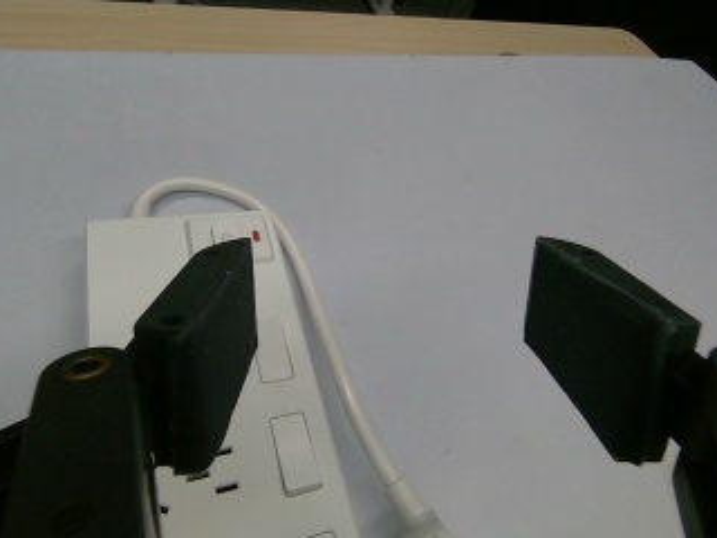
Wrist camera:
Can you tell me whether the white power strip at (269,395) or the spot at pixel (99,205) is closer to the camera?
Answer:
The white power strip at (269,395).
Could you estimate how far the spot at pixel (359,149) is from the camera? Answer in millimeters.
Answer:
Around 332 mm.
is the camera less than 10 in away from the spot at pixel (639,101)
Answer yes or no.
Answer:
No.
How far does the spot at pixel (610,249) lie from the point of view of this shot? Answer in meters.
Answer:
Around 0.340 m.
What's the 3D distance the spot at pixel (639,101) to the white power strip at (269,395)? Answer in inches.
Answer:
Around 18.7 in.
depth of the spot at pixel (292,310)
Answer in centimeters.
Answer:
Around 22.0 cm.
